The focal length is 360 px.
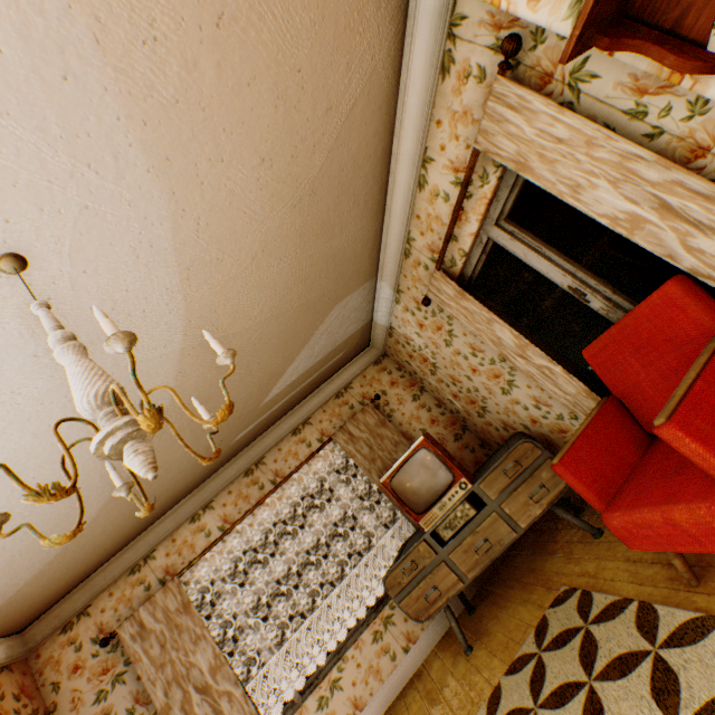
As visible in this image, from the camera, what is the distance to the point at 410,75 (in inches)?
91.1

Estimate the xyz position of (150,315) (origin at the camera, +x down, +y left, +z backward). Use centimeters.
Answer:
(-26, 130, -224)

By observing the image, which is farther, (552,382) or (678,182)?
(552,382)

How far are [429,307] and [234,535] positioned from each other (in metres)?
3.64

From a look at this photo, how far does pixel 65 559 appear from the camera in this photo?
350 centimetres

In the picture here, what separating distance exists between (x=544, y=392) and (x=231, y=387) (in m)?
3.02

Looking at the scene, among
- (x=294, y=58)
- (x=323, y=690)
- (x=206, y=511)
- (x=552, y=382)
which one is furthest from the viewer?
(x=206, y=511)

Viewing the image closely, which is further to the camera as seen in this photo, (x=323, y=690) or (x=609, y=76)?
(x=323, y=690)

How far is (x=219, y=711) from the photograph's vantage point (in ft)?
11.9

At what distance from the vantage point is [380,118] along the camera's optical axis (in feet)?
8.18

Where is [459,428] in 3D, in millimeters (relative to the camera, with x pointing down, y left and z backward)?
(1017, -1465, -5125)

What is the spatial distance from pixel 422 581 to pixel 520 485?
4.33ft

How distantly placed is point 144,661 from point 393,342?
15.2 ft

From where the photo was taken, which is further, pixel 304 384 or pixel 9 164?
pixel 304 384

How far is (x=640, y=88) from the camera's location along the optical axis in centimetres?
163

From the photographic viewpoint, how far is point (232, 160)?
76.1 inches

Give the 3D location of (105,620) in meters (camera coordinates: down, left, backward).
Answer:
(2.95, 2.83, -4.01)

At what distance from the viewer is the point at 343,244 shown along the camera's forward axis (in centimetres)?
321

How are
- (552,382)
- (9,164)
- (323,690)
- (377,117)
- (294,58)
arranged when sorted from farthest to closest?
(323,690), (552,382), (377,117), (294,58), (9,164)

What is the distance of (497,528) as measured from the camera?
327 cm

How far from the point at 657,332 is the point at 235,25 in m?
2.59

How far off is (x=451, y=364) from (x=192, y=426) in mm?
2941

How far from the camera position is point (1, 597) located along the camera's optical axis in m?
3.17
